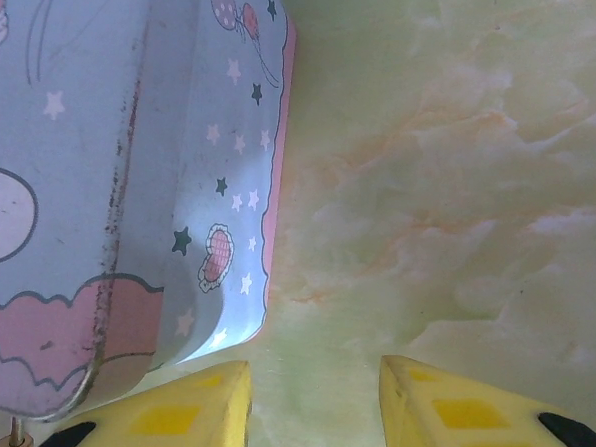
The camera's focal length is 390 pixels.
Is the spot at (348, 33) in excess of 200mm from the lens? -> no
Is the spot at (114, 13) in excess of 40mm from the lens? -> yes
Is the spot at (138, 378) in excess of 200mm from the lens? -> no
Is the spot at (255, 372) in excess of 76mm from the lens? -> yes
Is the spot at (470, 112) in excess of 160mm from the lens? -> no
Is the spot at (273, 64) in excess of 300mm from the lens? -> no
